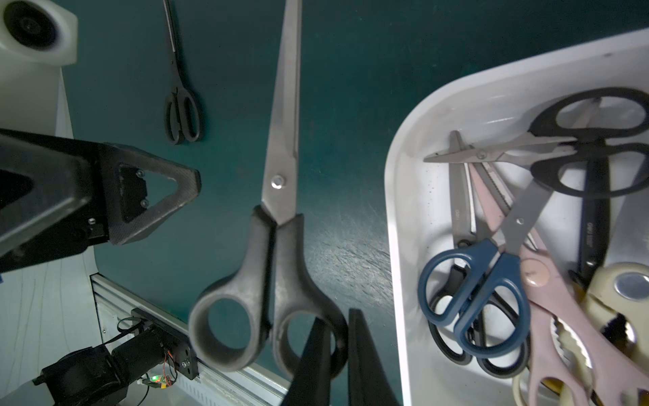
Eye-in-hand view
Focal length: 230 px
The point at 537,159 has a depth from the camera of 14.7 cm.
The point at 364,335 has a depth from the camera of 8.2 cm.
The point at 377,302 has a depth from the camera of 22.4 cm.
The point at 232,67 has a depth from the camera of 26.8 cm.
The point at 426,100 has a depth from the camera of 12.6 cm.
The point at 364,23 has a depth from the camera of 19.6 cm.
